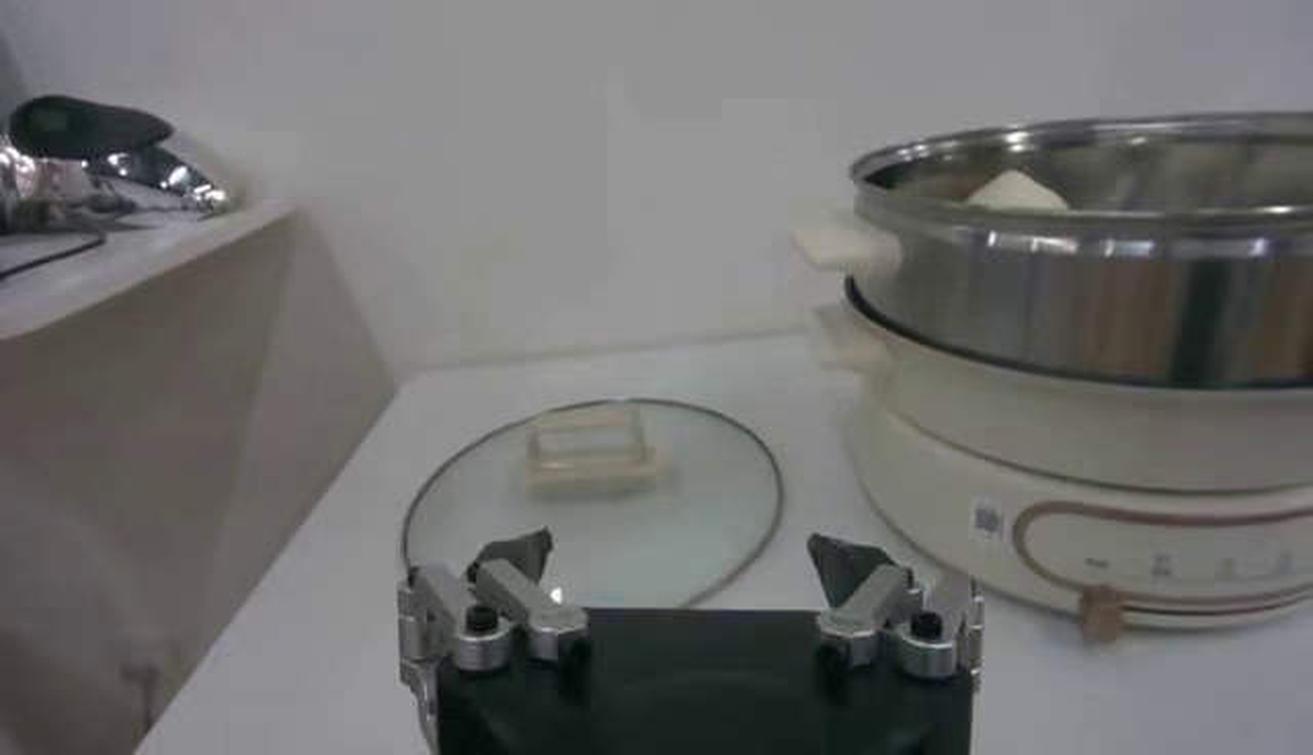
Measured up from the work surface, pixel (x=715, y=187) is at 16.1 cm.
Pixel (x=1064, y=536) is 6.0 cm above the work surface.
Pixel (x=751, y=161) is 18.2 cm above the work surface.
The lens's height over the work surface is 30.2 cm.
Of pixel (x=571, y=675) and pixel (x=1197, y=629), pixel (x=571, y=675) is higher.
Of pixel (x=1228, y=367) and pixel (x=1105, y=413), pixel (x=1228, y=367) is higher.
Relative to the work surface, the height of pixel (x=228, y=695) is 0.0 cm.
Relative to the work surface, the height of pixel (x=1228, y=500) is 8.9 cm.
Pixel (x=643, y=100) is 24.9 cm above the work surface.
